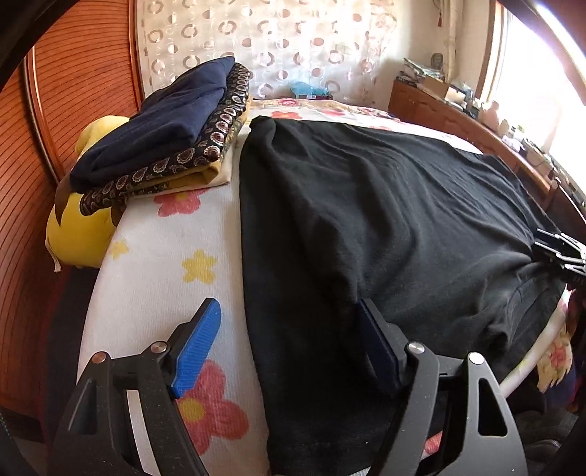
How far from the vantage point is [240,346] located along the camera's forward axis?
0.349ft

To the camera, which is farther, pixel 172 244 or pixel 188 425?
pixel 172 244

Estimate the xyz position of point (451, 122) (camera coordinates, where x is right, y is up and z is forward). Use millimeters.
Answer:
(1180, 883, 1108)

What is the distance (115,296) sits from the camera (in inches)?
4.50

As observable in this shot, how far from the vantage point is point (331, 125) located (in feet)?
0.798

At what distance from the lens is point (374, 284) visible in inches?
4.85

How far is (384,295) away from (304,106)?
1.308m

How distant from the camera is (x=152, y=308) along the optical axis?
0.114 meters

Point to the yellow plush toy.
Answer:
(81,226)

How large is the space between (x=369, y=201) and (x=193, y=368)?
0.509 feet

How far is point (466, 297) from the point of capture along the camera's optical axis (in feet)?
0.381

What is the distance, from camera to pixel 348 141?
0.223 m

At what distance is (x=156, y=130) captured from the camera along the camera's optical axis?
0.482ft

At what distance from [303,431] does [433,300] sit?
0.351 feet

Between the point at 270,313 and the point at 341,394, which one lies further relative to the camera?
the point at 270,313

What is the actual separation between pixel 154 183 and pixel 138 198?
0.030 m

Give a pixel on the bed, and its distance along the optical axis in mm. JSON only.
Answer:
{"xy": [161, 263], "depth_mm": 135}

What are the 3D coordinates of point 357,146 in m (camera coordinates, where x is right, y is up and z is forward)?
(0.076, 0.107, 0.216)
